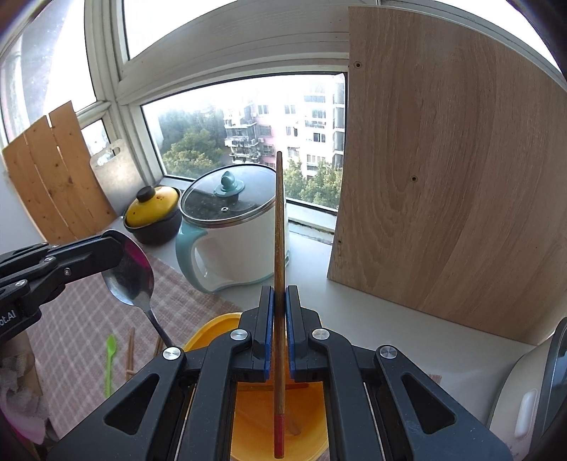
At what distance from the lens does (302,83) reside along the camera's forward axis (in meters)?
0.302

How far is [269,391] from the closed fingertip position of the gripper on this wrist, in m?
0.202

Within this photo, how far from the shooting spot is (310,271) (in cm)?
38.7

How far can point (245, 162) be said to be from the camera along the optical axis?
496 millimetres

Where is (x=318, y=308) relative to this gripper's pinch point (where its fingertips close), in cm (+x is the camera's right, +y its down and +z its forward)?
(6.1, 7.9, 20.2)

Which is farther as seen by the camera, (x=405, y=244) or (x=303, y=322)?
(x=405, y=244)

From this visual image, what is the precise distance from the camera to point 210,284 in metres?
0.332

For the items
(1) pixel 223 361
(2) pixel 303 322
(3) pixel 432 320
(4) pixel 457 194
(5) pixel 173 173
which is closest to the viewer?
(1) pixel 223 361

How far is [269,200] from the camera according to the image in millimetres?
294

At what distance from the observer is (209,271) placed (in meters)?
0.325

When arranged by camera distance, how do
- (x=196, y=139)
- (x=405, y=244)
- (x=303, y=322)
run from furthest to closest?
(x=196, y=139)
(x=405, y=244)
(x=303, y=322)

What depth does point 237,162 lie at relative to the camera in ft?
1.672

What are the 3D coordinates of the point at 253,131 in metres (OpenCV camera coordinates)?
(-0.055, -0.223, 0.425)

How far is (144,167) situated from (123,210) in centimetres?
16.4

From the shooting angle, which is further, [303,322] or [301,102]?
[301,102]

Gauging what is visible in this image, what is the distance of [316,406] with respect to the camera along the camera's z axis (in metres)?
0.216

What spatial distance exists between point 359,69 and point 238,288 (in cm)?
37.3

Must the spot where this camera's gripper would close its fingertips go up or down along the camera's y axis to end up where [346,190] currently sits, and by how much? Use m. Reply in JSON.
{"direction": "up", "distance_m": 0.096}

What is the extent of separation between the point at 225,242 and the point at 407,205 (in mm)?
242

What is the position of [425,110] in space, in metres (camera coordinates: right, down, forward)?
(0.155, -0.132, 0.163)

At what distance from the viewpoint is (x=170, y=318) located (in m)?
0.331

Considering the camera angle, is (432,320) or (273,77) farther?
(273,77)

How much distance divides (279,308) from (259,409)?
21.9 centimetres

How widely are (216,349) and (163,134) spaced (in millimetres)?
701

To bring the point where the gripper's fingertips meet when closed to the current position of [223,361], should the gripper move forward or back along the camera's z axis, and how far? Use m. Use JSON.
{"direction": "back", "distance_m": 0.065}

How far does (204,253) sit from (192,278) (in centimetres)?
4.4

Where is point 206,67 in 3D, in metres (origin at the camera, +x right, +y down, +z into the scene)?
(-0.129, -0.297, 0.284)
